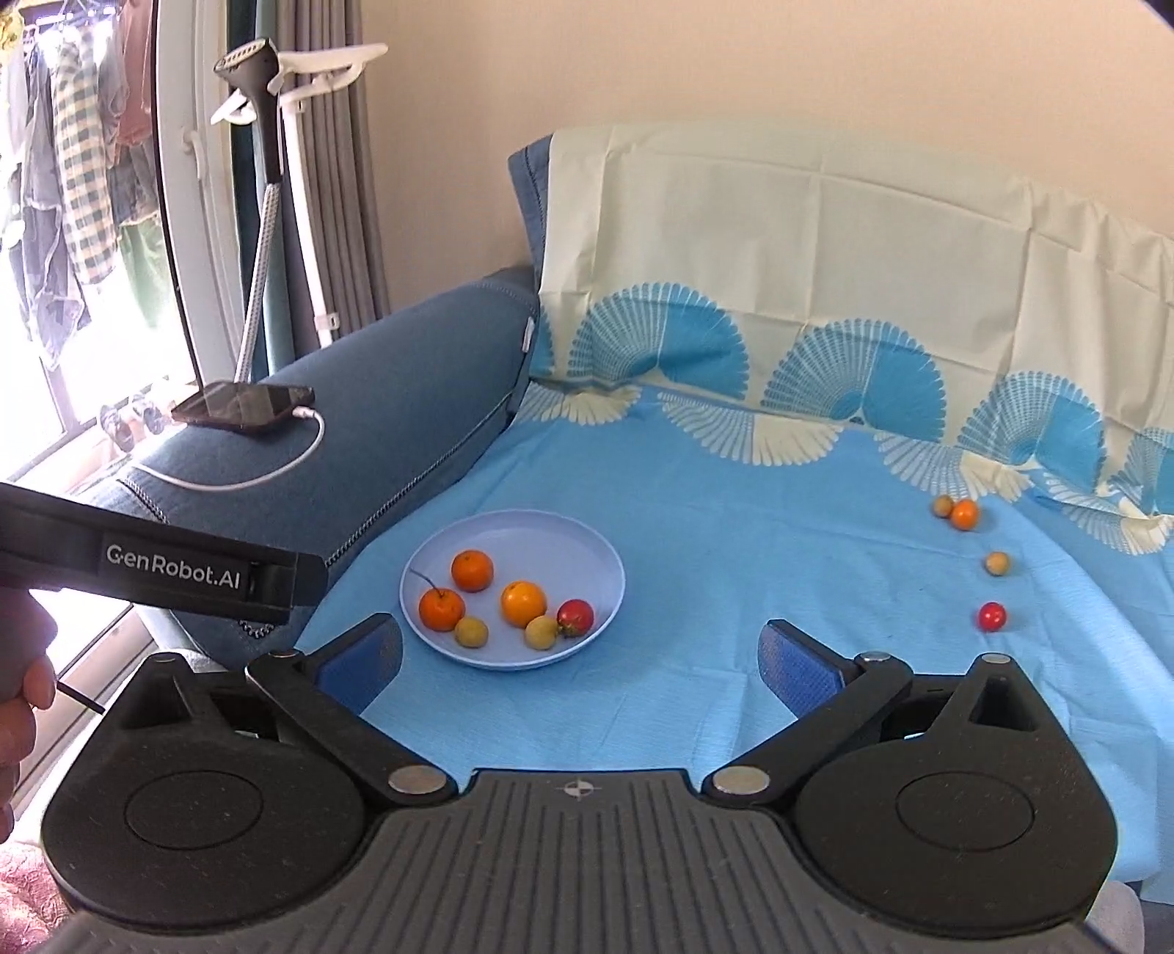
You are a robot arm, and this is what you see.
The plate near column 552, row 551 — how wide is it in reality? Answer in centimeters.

About 19.7 cm

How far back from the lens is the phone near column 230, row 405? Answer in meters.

About 0.446 m

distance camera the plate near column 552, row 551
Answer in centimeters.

About 52.8 cm

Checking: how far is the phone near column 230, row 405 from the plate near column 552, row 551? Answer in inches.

About 13.8 in

